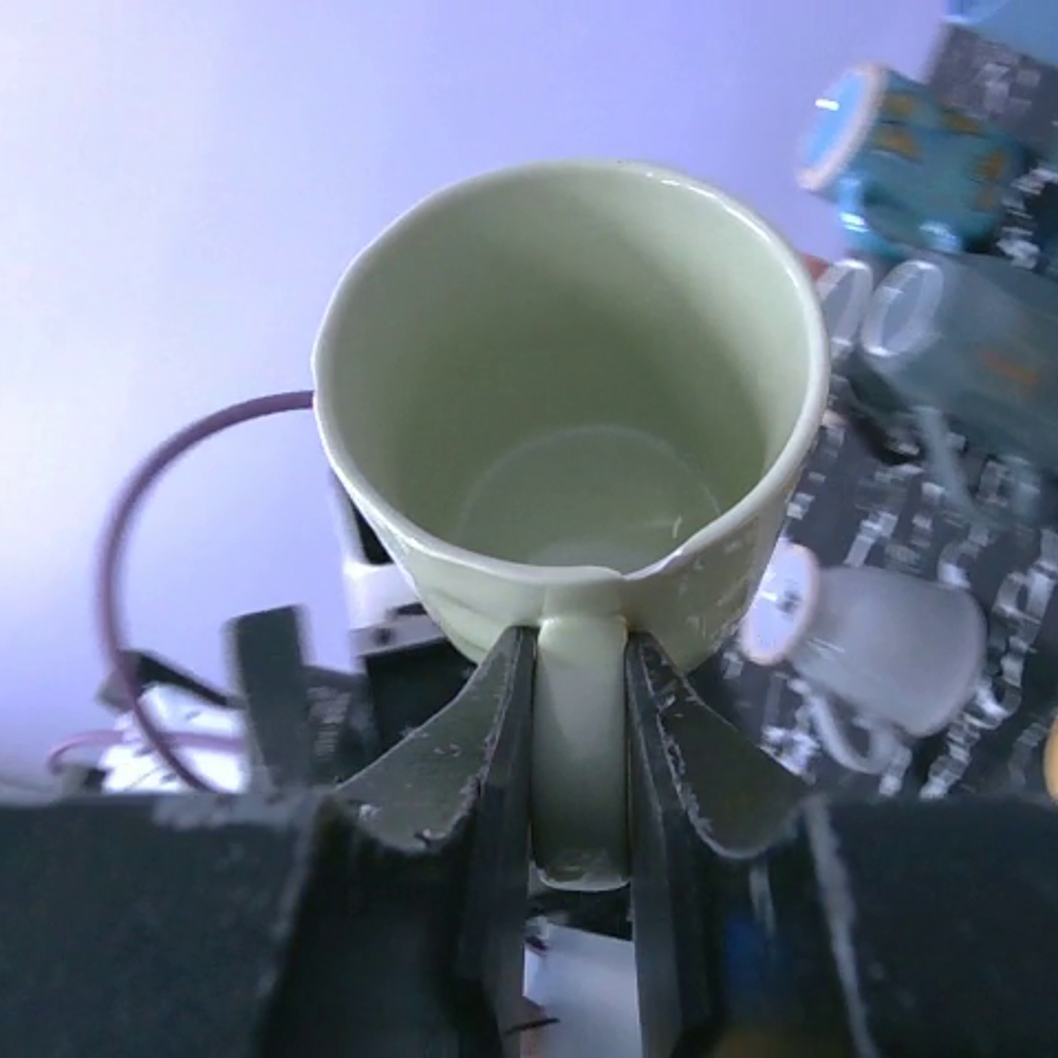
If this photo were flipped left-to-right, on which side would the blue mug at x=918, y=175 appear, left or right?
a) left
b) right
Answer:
a)
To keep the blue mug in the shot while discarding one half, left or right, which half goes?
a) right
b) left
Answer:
b)
